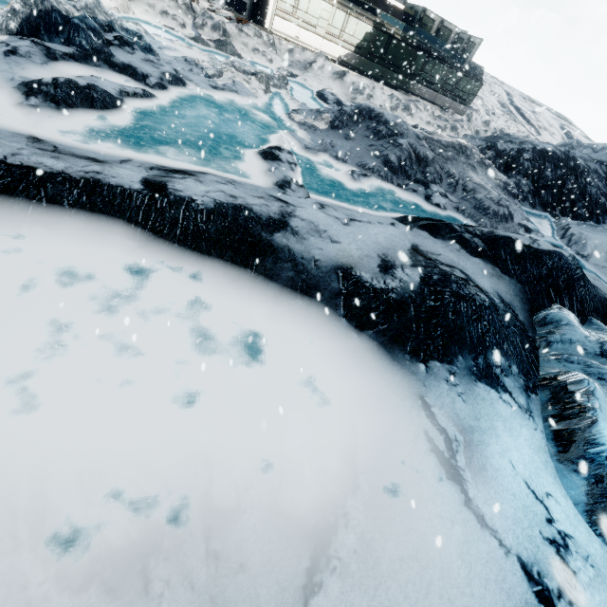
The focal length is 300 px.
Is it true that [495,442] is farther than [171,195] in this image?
No

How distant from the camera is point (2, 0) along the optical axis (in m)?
10.2

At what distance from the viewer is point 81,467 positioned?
285cm

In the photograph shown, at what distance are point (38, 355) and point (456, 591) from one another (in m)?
5.09

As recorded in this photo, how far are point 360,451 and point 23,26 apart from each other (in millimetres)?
12893

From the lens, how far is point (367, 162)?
36.1 feet

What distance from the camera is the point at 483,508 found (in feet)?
12.2

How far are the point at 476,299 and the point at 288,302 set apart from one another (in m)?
3.64

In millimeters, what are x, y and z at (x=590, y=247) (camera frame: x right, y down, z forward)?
(12784, -2515, 13523)

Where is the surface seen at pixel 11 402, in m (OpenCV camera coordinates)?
(-2.91, 0.99, 3.02)

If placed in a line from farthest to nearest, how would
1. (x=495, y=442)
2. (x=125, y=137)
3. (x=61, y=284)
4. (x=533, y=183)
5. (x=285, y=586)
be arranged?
(x=533, y=183), (x=125, y=137), (x=495, y=442), (x=61, y=284), (x=285, y=586)

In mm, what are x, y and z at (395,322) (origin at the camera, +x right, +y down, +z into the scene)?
(1583, 336, 5250)

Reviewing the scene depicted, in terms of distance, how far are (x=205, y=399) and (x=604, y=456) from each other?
536 centimetres

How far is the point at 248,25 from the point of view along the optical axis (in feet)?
59.9

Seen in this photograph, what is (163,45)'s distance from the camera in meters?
12.6

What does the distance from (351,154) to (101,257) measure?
945 cm

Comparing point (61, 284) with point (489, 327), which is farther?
point (489, 327)

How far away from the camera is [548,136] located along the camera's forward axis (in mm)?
40938

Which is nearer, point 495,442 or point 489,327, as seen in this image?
point 495,442

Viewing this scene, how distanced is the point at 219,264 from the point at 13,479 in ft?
11.2

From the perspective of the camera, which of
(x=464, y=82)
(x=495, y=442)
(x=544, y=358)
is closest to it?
(x=495, y=442)

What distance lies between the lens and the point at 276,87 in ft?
48.3

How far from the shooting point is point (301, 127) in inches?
460
